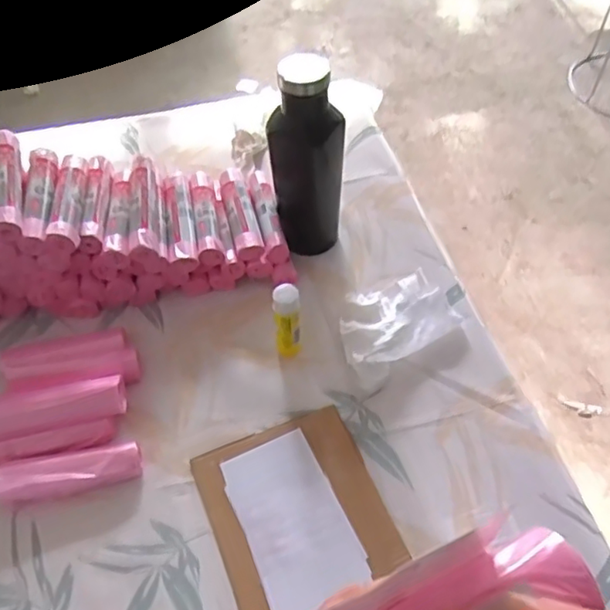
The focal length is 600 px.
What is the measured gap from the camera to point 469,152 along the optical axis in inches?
58.44

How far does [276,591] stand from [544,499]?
9.17 inches

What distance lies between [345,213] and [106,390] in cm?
34.5

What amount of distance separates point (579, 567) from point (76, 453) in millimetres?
439

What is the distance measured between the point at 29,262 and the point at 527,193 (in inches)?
45.12

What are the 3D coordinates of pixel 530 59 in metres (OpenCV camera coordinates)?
(0.605, -0.658, 1.616)

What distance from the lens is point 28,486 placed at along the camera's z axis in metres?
0.490

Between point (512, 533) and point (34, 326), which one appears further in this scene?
point (34, 326)

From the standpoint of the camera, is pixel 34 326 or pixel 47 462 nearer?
pixel 47 462

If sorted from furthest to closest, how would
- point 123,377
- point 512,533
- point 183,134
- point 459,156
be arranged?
point 459,156
point 183,134
point 123,377
point 512,533

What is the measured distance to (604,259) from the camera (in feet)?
4.127

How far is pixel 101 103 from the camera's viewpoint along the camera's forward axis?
1.621m

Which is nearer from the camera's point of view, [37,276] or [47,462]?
[47,462]

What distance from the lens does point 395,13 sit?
1883mm

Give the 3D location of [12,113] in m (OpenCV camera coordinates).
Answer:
(-0.757, -0.495, 1.559)

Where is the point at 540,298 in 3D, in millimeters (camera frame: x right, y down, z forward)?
(470, -13, 1203)

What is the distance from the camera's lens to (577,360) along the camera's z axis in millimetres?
1112

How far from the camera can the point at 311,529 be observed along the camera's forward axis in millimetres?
494

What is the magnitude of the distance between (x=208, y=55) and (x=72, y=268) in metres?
1.269

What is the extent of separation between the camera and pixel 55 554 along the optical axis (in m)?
0.484

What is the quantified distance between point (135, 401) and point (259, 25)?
5.014 ft

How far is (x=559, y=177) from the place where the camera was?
138.1 cm

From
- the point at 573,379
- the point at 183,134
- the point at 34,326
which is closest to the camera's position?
the point at 34,326
